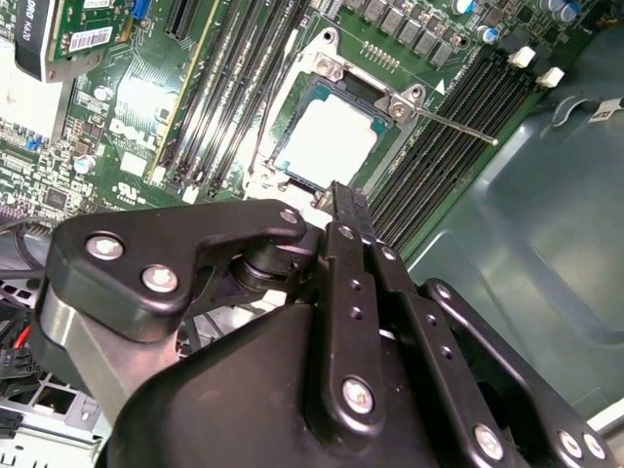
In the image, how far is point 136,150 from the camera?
0.224m

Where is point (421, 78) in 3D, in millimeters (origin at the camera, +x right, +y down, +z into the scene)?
(59, -82, 205)

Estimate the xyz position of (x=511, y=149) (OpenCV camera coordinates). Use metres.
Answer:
(0.117, -0.048, 0.224)

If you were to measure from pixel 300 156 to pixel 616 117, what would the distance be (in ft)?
0.495

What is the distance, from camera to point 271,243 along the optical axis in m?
0.107

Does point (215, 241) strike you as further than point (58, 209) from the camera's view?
No

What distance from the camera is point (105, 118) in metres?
0.213

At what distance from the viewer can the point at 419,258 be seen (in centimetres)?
25.9

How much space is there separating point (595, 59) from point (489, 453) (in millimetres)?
210

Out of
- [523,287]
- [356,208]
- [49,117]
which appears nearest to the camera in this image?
[356,208]

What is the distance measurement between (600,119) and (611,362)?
0.370 feet

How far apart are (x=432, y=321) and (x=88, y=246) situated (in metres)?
0.078

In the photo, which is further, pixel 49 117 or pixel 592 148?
pixel 49 117

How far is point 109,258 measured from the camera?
0.068 m

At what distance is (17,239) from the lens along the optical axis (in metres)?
0.250

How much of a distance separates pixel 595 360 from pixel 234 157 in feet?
0.631

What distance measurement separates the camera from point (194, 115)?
8.28 inches

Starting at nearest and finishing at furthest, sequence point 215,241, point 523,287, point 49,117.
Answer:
point 215,241
point 523,287
point 49,117

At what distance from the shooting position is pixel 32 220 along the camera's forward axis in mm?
243

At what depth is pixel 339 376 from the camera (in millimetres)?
64

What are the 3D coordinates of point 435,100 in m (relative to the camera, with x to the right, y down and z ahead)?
(0.068, -0.072, 0.212)

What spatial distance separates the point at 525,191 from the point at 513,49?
0.231 ft

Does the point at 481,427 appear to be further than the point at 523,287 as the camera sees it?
No
